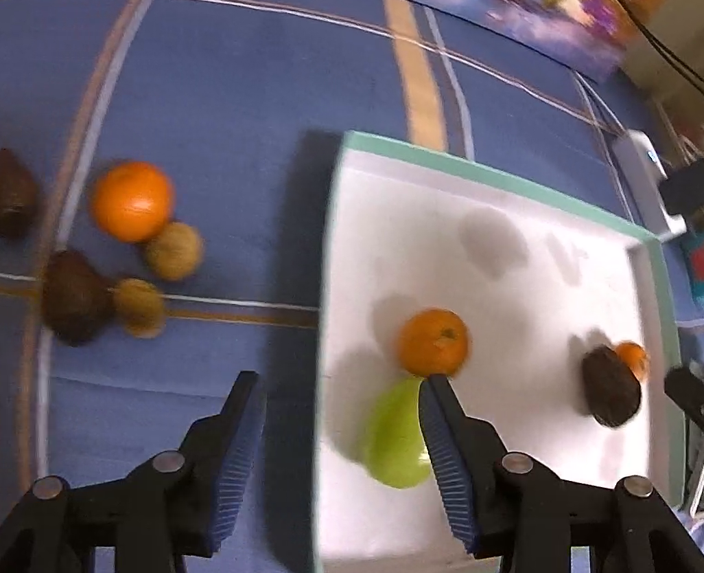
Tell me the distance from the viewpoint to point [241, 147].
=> roughly 21.9 centimeters
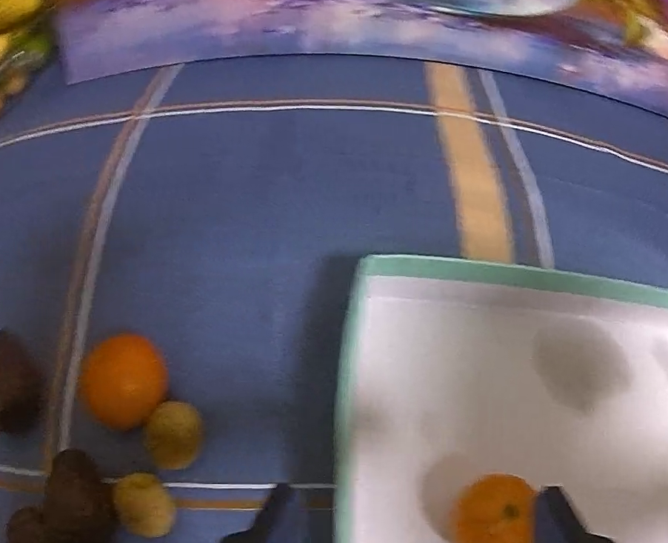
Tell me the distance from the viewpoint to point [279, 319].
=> roughly 20.4 centimeters
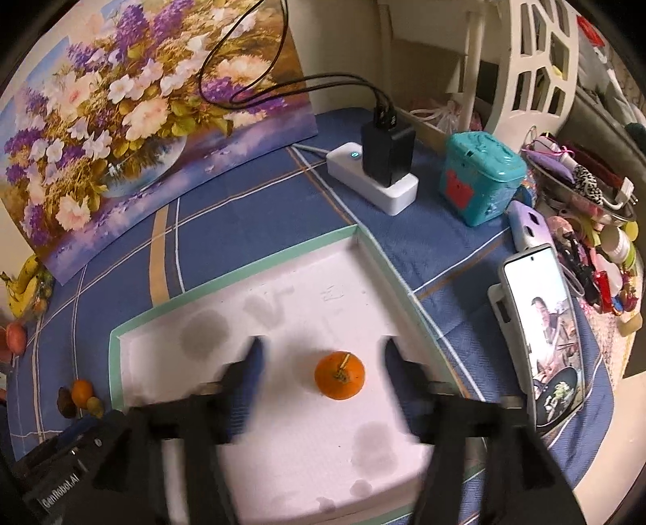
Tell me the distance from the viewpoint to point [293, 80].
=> roughly 28.0 centimeters
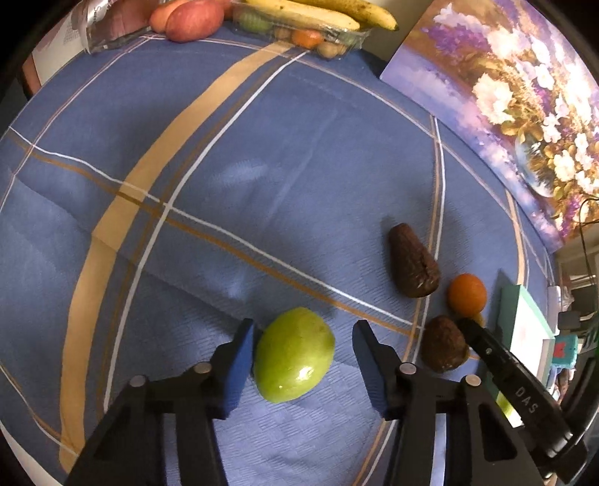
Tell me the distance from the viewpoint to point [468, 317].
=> roughly 15.8 centimeters
